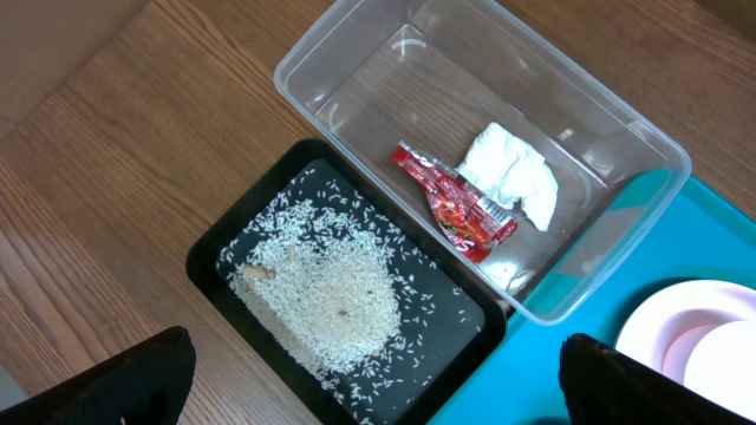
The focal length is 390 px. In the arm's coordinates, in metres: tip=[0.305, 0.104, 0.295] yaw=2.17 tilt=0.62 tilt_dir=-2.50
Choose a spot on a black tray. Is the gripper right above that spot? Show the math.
Black tray: at (461, 361)
Going straight down, the gripper lands at: (386, 296)
Gap right in the picture ≈ 0.074 m
Gap up in the picture ≈ -0.062 m
Picture right, in the arm's axes = (cos(yaw), sin(yaw)) = (cos(2.17), sin(2.17)) = (-0.564, 0.826)
Picture up, in the arm's axes = (-sin(yaw), cos(yaw)) = (-0.826, -0.564)
Move = gap right × picture right + gap up × picture up = 0.074 × (-0.564, 0.826) + (-0.062) × (-0.826, -0.564) = (0.009, 0.096) m
Goal = tip + move = (0.305, 0.104) + (0.009, 0.096) = (0.314, 0.200) m
Distance to move = √(0.009² + 0.096²) = 0.096 m
Lined up (within 0.02 m)? 0.096 ≥ 0.02, so no
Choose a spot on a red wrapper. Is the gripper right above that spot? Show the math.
Red wrapper: at (478, 224)
Going straight down, the gripper lands at: (386, 296)
Gap right in the picture ≈ 0.087 m
Gap up in the picture ≈ 0.069 m
Picture right, in the arm's axes = (cos(yaw), sin(yaw)) = (cos(2.17), sin(2.17)) = (-0.564, 0.826)
Picture up, in the arm's axes = (-sin(yaw), cos(yaw)) = (-0.826, -0.564)
Move = gap right × picture right + gap up × picture up = 0.087 × (-0.564, 0.826) + 0.069 × (-0.826, -0.564) = (-0.106, 0.033) m
Goal = tip + move = (0.305, 0.104) + (-0.106, 0.033) = (0.199, 0.137) m
Distance to move = √((-0.106)² + 0.033²) = 0.111 m
Lined up (within 0.02 m)? 0.111 ≥ 0.02, so no
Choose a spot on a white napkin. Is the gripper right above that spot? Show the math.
White napkin: at (502, 167)
Going straight down, the gripper lands at: (386, 296)
Gap right in the picture ≈ 0.112 m
Gap up in the picture ≈ 0.126 m
Picture right, in the arm's axes = (cos(yaw), sin(yaw)) = (cos(2.17), sin(2.17)) = (-0.564, 0.826)
Picture up, in the arm's axes = (-sin(yaw), cos(yaw)) = (-0.826, -0.564)
Move = gap right × picture right + gap up × picture up = 0.112 × (-0.564, 0.826) + 0.126 × (-0.826, -0.564) = (-0.167, 0.021) m
Goal = tip + move = (0.305, 0.104) + (-0.167, 0.021) = (0.138, 0.125) m
Distance to move = √((-0.167)² + 0.021²) = 0.168 m
Lined up (within 0.02 m)? 0.168 ≥ 0.02, so no
